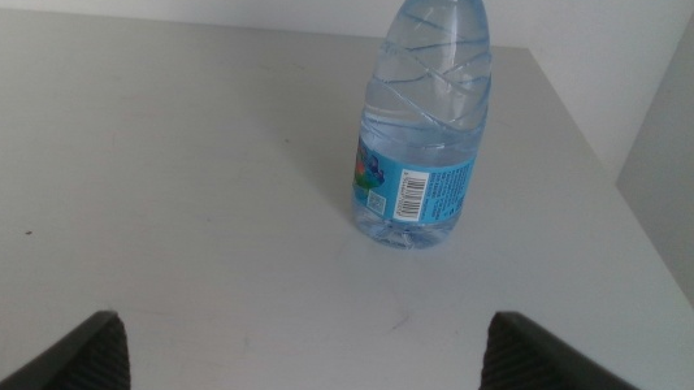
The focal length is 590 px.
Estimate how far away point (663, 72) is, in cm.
58.3
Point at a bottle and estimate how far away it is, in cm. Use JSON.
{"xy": [426, 95], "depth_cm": 28.1}
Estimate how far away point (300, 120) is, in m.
0.469
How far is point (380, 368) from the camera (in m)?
0.275
